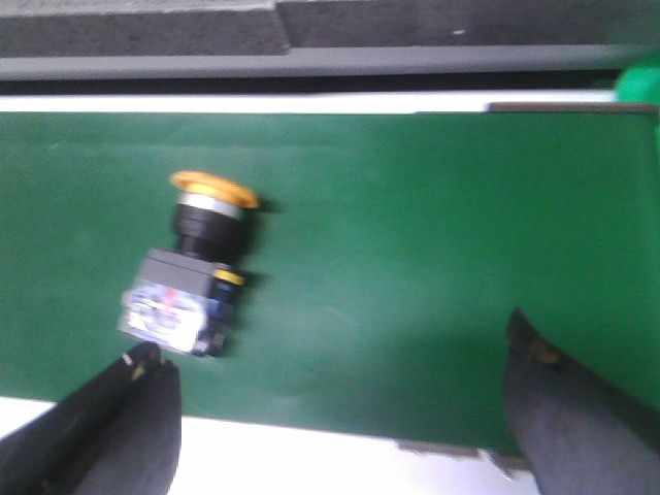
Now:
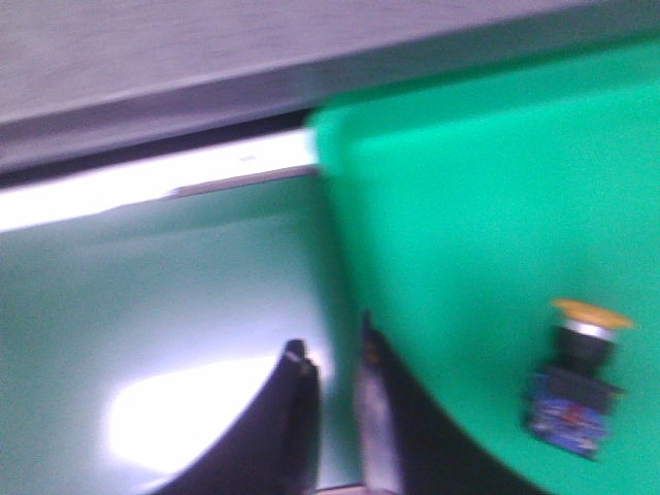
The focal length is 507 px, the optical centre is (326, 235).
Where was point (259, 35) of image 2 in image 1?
out of view
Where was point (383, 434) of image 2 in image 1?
on the gripper
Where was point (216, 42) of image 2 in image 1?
out of view
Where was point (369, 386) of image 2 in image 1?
on the gripper
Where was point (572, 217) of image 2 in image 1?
out of view
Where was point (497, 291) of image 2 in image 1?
out of view
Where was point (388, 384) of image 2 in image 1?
on the gripper
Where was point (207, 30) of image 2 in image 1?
out of view
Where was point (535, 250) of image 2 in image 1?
out of view
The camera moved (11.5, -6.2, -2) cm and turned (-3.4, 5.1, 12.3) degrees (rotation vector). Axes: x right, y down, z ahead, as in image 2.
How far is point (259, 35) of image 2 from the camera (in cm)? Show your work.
Same point in image 1: out of view, so can't triangulate
Depth by eye: about 24.8 cm
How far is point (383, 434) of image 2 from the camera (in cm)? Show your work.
Same point in image 1: it moves with the camera, so can't triangulate
Depth by eye: about 7.9 cm
